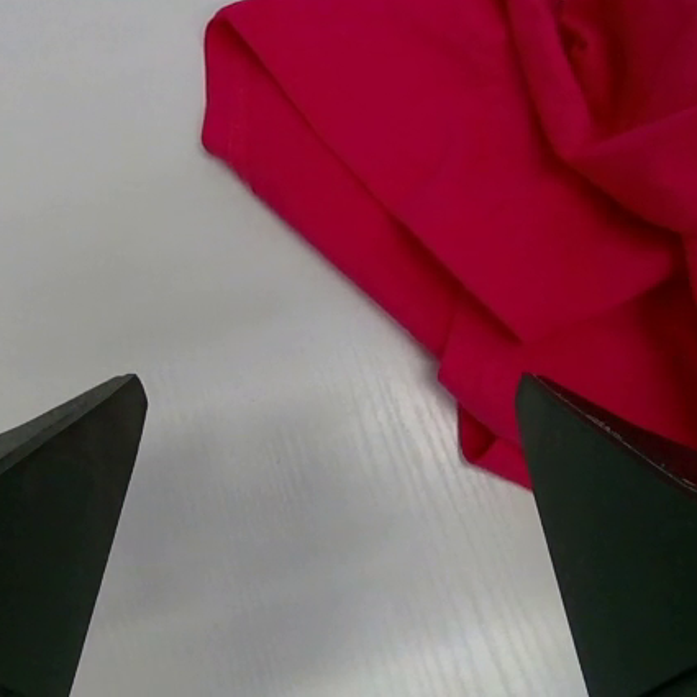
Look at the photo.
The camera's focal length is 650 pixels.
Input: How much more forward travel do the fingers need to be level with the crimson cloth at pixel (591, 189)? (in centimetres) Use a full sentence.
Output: Projected onto the approach axis, the distance from the fingertips to the crimson cloth at pixel (591, 189) comes to 12.4 centimetres.
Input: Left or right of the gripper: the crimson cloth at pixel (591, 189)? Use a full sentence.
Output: In this image, the crimson cloth at pixel (591, 189) sits on the gripper's right.
